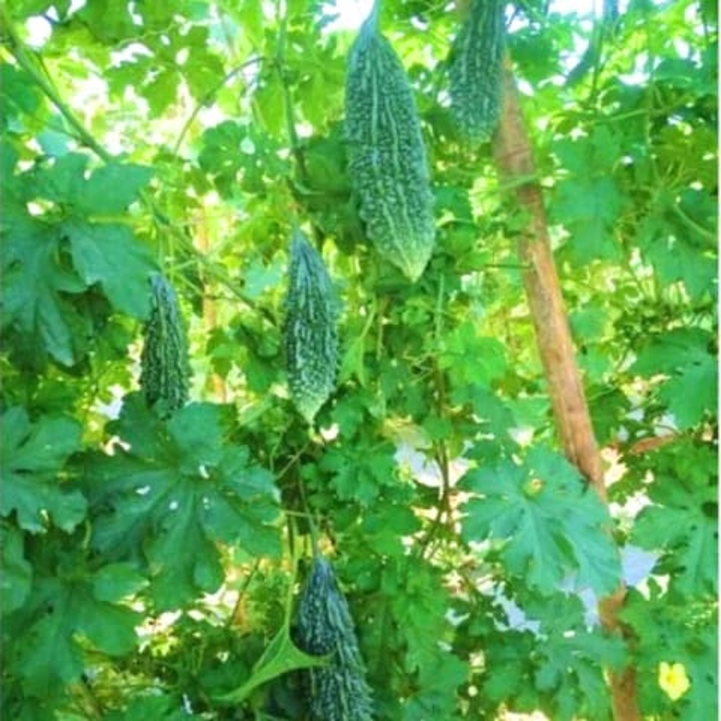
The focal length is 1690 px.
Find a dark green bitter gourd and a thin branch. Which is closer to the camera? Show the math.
Dark green bitter gourd: at (388, 152), depth ≈ 120.7 cm
Thin branch: at (211, 98), depth ≈ 138.2 cm
Depths: 120.7 < 138.2
Answer: dark green bitter gourd
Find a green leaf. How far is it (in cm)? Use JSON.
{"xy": [182, 499], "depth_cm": 118.3}
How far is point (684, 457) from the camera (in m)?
1.348
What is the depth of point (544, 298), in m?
1.333
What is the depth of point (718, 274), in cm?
127.8
